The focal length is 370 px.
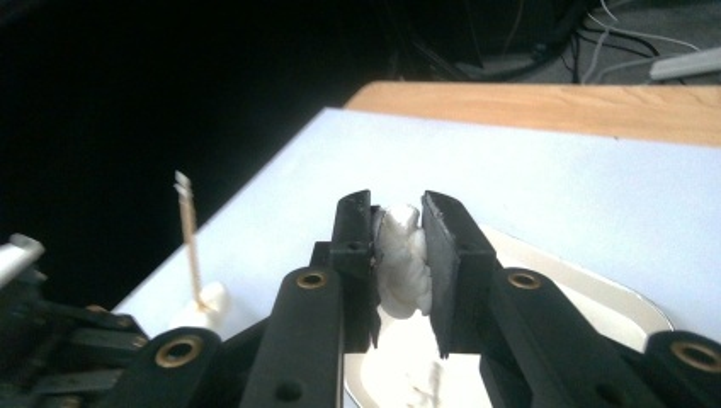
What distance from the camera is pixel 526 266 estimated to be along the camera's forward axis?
251mm

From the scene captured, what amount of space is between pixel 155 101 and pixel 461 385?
1.02 metres

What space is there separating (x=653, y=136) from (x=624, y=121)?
33 mm

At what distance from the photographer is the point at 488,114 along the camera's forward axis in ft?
1.39

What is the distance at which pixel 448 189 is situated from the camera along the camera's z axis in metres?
0.34

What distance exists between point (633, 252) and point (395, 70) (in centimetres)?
146.0

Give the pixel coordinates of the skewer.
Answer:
[191,255]

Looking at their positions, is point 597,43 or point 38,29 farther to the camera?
point 597,43

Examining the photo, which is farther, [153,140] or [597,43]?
[597,43]

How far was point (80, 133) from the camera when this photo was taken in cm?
85.6

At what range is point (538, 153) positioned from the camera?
0.32m

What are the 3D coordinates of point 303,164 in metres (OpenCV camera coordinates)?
(-0.075, -0.053, 0.497)

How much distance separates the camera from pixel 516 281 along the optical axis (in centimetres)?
6.9

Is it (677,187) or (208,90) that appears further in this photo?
(208,90)

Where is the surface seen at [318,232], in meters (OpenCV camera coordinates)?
(-0.043, 0.030, 0.386)

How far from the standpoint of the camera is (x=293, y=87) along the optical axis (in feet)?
4.13

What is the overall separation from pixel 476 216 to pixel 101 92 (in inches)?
37.56

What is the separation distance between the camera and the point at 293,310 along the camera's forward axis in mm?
61
